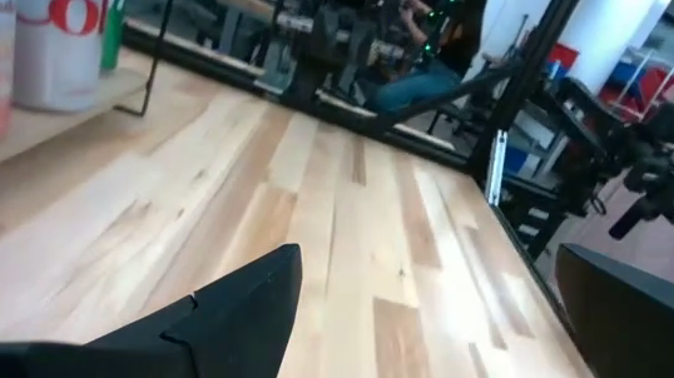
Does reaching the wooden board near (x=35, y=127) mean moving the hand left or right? left
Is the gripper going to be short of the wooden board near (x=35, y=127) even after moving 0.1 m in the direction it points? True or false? true
